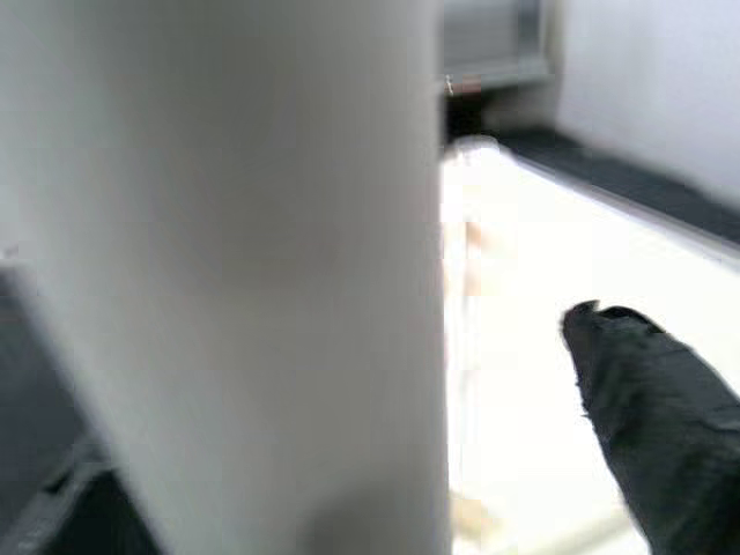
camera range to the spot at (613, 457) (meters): 0.08
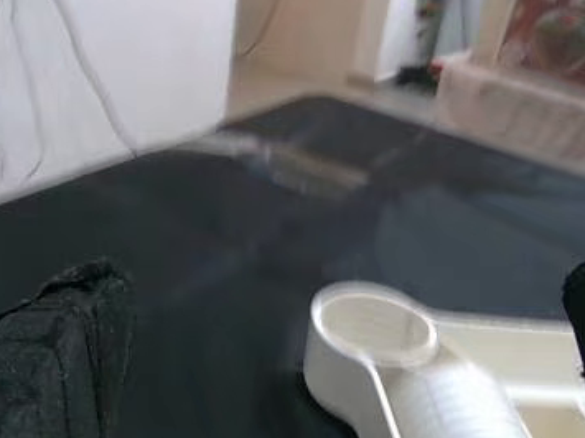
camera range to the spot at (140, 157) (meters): 0.47
